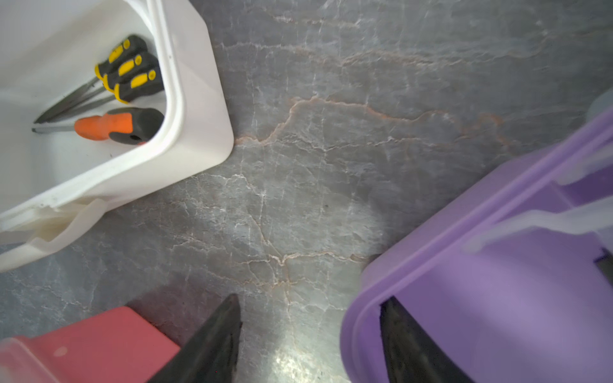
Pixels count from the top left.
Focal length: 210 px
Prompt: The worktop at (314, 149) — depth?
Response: 17.4 centimeters

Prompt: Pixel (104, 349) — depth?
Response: 15.4 centimeters

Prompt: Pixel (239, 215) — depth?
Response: 18.4 centimeters

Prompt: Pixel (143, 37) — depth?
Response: 20.4 centimeters

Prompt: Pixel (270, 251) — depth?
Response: 17.5 centimeters

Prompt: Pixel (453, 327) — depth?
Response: 14.2 centimeters

